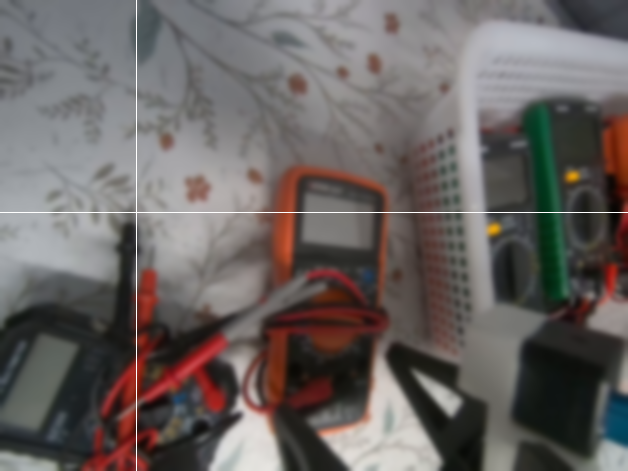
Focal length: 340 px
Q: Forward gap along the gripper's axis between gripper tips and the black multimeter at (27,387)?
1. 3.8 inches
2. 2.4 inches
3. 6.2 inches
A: 2
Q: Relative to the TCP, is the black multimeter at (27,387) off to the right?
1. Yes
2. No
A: 2
